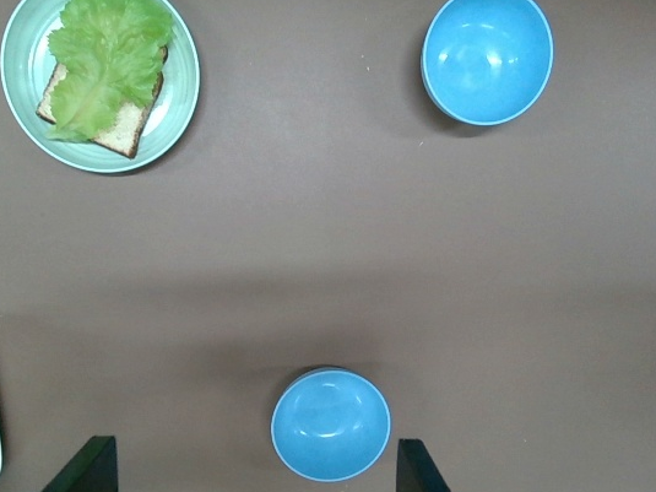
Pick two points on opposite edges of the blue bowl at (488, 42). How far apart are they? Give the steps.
Actual size ≈ 13.1 cm
Edges: (422, 54), (552, 54)
Apparent size = 552 - 422 = 130 px
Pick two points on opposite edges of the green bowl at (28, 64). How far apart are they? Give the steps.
Actual size ≈ 19.9 cm
Edges: (31, 138), (168, 1)
Apparent size = √((168 - 31)² + (138 - 1)²) = 194 px
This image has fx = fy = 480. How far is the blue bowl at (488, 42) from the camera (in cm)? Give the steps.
Distance from the camera = focal length × actual size / apparent size = 480 × 13.1 / 130 = 48.4 cm
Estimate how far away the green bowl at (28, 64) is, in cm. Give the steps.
Distance from the camera = focal length × actual size / apparent size = 480 × 19.9 / 194 = 49.2 cm
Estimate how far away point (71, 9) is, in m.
0.462
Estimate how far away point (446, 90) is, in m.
0.517
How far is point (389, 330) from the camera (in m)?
0.567
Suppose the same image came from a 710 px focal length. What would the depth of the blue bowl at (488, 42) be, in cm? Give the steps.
Distance from the camera = focal length × actual size / apparent size = 710 × 13.1 / 130 = 71.5 cm
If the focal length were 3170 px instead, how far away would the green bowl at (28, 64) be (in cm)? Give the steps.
Distance from the camera = focal length × actual size / apparent size = 3170 × 19.9 / 194 = 325.2 cm
